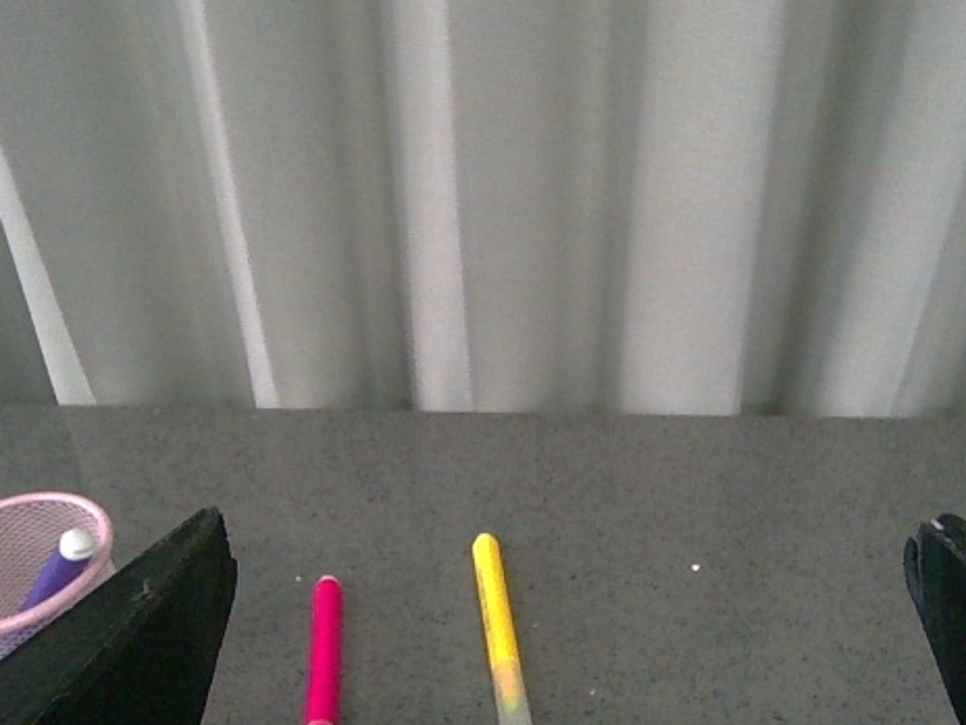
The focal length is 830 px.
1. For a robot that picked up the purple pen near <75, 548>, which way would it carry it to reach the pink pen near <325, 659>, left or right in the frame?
right
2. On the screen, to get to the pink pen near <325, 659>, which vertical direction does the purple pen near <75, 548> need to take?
down
